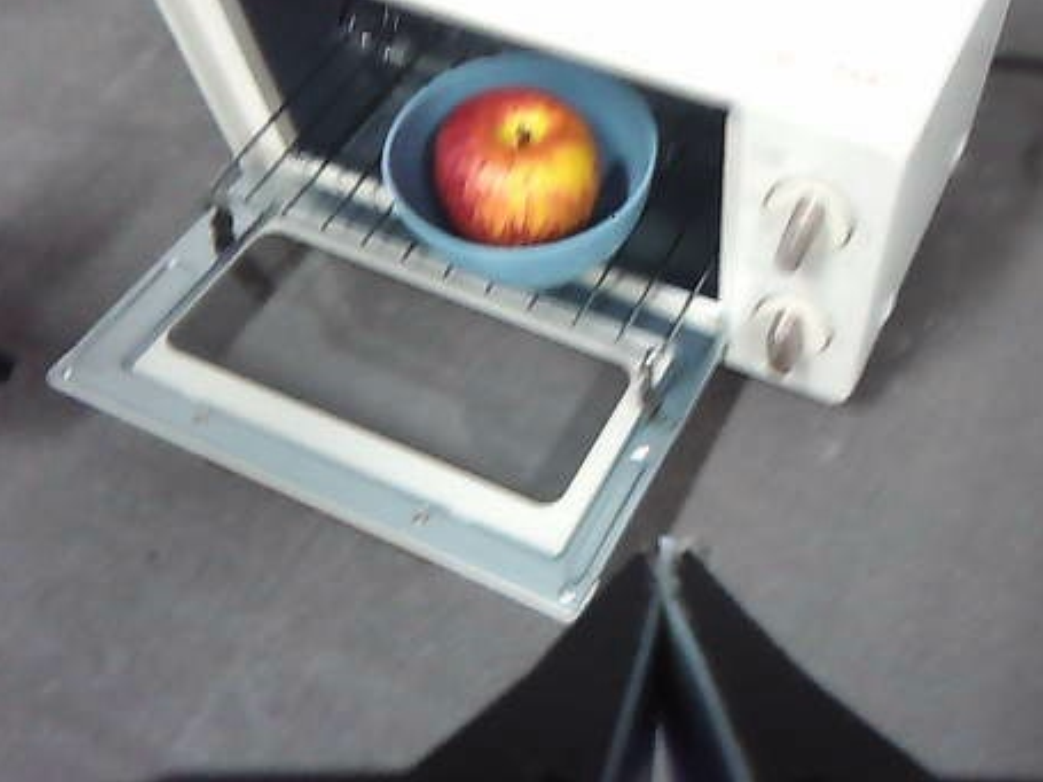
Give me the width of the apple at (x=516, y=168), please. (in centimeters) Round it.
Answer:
around 7 centimeters
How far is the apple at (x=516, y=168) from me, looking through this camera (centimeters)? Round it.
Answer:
around 44 centimeters
